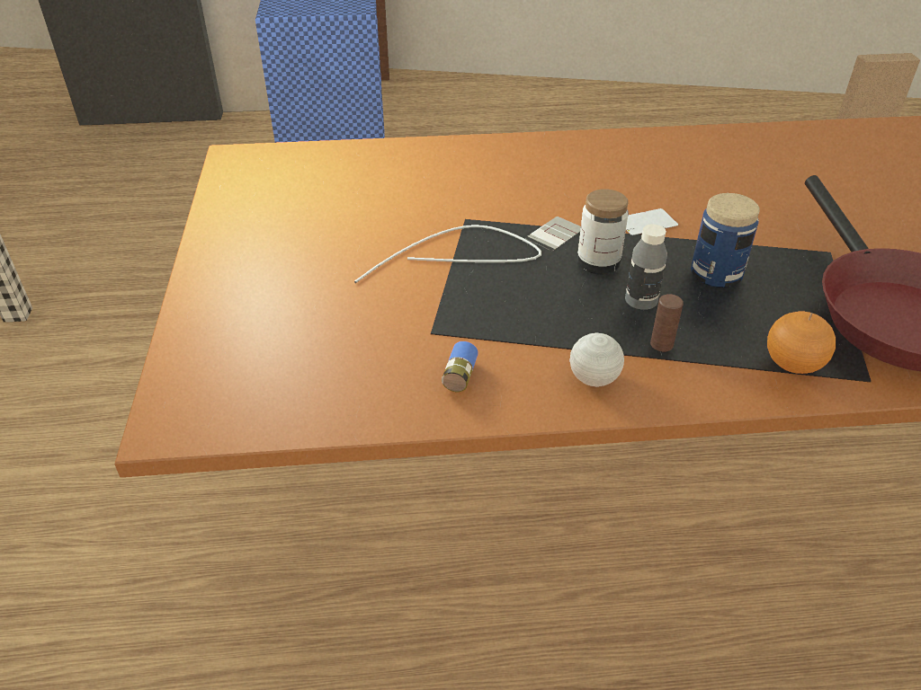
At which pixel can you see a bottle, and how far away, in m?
[647,269], 1.092 m

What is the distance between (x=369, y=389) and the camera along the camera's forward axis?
3.338 feet

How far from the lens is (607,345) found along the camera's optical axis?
0.983 m

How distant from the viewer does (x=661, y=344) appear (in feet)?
3.478

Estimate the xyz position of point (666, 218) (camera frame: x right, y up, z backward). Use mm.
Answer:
(335, 205, -1314)

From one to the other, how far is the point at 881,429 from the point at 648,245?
142.3 centimetres

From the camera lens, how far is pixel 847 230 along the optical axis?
3.930 feet

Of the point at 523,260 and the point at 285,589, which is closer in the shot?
the point at 523,260

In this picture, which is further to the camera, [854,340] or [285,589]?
[285,589]

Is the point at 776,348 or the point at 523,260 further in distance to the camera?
the point at 523,260

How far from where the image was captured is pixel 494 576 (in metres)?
1.808

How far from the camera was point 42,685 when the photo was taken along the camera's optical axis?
1.617m

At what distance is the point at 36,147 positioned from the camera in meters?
3.334

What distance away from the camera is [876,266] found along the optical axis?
1175 mm

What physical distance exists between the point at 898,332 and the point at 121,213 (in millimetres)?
2646

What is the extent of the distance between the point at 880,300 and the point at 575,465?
3.358ft

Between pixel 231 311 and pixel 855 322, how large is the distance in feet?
2.829

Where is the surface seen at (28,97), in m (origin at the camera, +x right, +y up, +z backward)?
(-1.974, 1.132, -3.701)
